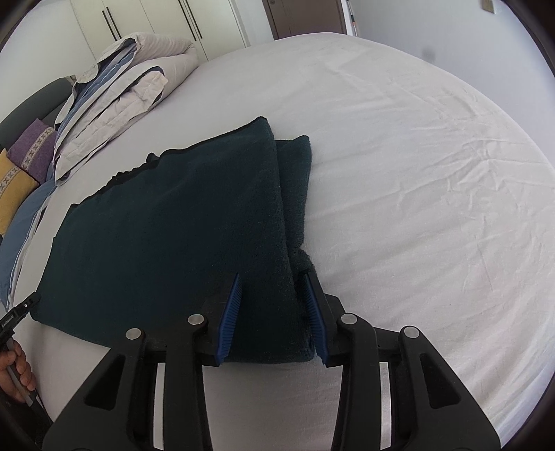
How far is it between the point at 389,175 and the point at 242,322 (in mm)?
161

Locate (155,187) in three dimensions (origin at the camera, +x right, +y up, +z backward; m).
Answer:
(-0.135, 0.045, -0.222)

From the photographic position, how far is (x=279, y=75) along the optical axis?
38.5 cm

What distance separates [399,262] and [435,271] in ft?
0.09

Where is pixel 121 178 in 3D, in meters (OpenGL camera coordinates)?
(-0.238, 0.075, -0.273)

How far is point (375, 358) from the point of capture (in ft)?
0.18

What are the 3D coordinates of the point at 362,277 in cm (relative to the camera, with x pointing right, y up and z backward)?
(5.6, -3.2, -12.4)

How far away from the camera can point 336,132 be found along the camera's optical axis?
0.702 ft

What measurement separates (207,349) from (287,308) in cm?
5.9

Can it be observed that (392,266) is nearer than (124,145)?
Yes

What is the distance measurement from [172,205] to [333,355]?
7.12 inches

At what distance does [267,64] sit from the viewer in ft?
1.58

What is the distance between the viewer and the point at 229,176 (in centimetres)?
18.7

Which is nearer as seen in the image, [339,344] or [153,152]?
[339,344]

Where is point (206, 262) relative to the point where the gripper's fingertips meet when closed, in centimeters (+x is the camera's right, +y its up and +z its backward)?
(-4.8, 1.1, -1.7)

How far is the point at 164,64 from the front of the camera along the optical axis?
1.612 feet

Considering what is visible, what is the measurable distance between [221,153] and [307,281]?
165mm

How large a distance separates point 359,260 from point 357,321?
64mm

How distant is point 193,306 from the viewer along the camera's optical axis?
0.431 ft

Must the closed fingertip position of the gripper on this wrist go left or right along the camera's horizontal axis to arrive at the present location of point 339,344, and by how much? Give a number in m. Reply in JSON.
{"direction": "right", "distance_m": 0.023}

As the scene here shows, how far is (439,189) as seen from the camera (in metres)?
0.14

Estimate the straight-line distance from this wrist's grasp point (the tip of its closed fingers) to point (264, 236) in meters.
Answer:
0.03

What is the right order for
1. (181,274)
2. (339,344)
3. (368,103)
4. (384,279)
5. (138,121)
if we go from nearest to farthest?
(339,344) < (384,279) < (181,274) < (368,103) < (138,121)

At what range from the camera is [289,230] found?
14.7 centimetres

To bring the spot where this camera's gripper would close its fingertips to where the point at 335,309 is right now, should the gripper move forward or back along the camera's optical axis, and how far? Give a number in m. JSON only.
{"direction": "back", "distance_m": 0.044}

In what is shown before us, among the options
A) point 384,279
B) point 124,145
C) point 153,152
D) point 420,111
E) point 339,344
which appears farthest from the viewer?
point 124,145

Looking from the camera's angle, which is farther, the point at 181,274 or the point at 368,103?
the point at 368,103
